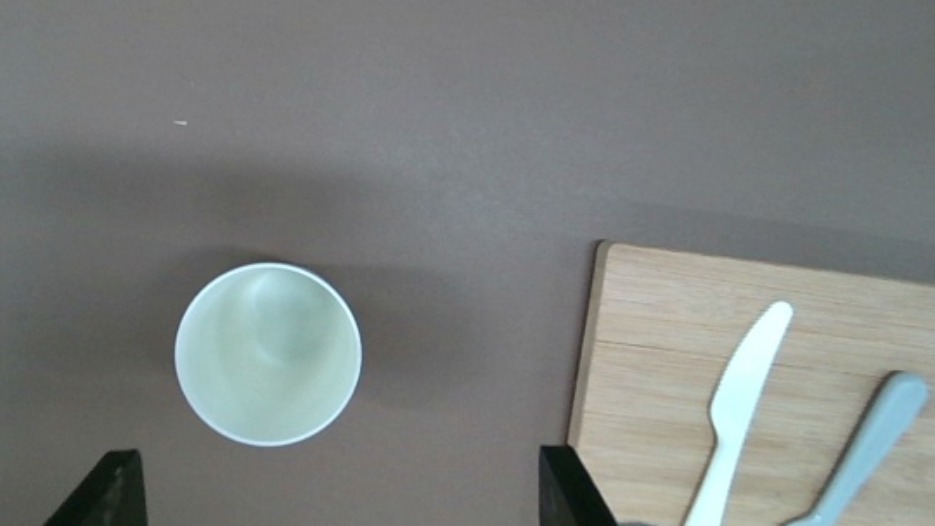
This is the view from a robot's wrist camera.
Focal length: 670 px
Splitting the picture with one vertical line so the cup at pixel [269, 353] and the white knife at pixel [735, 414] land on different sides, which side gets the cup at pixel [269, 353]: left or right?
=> left
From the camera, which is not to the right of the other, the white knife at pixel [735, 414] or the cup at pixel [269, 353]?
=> the cup
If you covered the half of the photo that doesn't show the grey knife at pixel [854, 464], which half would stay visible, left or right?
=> right
